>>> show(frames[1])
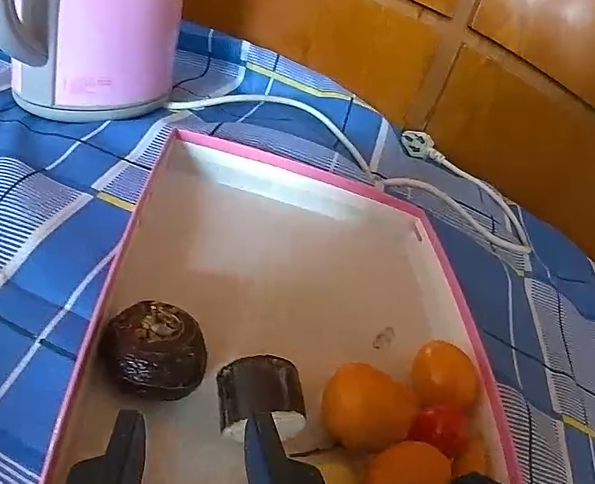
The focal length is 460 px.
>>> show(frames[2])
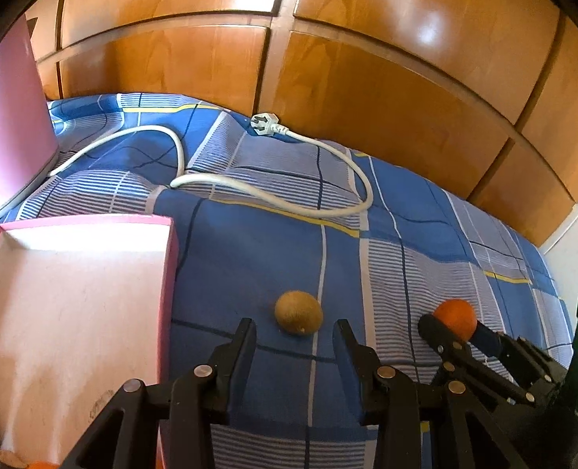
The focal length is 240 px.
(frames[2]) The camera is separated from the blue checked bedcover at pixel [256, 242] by 17 centimeters.
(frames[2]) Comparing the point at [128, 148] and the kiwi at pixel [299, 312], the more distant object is the point at [128, 148].
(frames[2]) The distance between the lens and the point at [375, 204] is 24 centimeters.
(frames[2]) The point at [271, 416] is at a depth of 10 centimeters.
